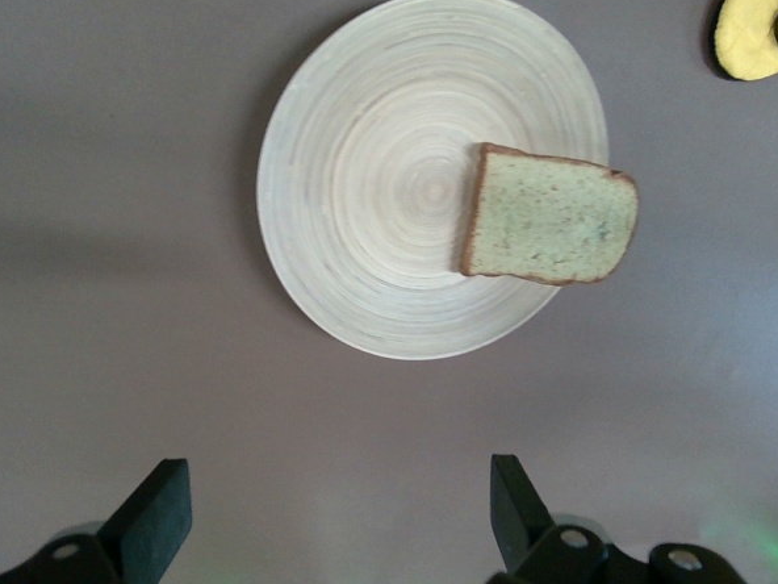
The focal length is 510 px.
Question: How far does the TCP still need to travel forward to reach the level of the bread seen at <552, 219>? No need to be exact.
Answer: around 28 cm

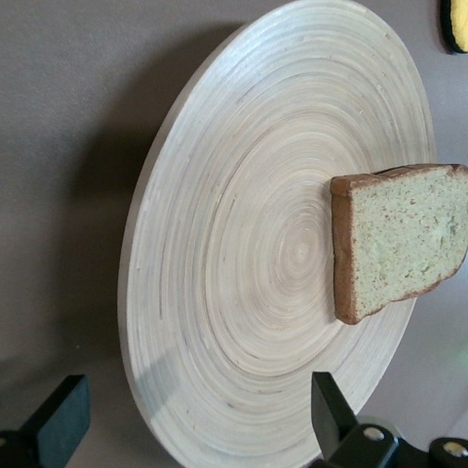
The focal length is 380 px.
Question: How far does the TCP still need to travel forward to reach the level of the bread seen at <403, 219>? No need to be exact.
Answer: around 14 cm

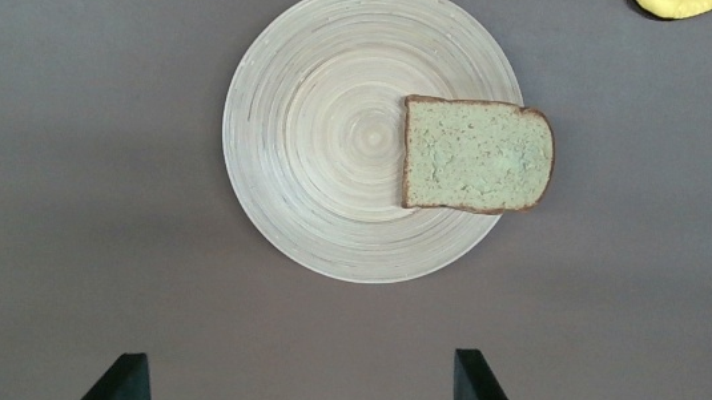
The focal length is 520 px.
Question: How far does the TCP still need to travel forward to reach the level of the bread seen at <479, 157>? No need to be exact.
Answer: around 34 cm

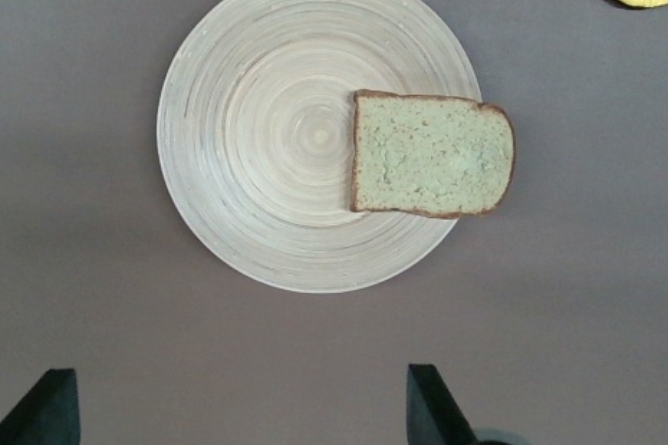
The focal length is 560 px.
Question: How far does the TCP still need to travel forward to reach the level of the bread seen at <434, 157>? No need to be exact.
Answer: around 34 cm

